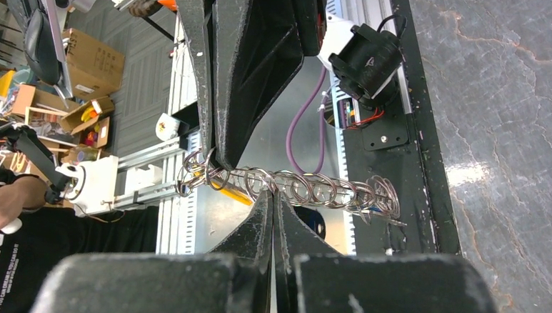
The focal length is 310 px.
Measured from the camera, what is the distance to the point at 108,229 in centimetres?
90.9

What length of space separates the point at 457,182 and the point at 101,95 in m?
2.96

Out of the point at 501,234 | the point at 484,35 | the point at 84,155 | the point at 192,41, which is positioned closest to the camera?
the point at 192,41

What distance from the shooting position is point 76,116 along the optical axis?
265.5 cm

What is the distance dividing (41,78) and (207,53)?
1.476ft

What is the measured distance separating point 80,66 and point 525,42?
2.80 meters

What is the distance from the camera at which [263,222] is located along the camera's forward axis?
0.10 m

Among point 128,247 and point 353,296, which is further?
point 128,247

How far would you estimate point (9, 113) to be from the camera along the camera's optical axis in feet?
8.01

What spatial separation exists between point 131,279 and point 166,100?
94.96 inches

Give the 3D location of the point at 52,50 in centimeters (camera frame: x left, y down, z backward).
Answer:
(30.8, -14.6, -42.3)

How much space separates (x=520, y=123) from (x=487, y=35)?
0.15m

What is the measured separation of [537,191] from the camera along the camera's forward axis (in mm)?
377

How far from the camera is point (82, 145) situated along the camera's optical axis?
2607mm

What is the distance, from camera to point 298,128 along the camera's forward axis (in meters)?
0.59

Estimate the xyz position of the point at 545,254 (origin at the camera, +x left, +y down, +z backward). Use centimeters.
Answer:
(-31.9, 11.6, -35.8)

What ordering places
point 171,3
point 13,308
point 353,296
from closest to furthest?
point 353,296 → point 13,308 → point 171,3

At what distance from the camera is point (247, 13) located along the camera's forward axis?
12.5 cm

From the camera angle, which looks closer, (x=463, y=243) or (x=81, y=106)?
(x=463, y=243)

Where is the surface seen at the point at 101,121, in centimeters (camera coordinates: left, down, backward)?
(147.9, -29.2, -259.7)

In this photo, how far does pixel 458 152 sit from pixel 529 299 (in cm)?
19.5

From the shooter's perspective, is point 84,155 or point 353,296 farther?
point 84,155

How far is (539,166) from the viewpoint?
383mm
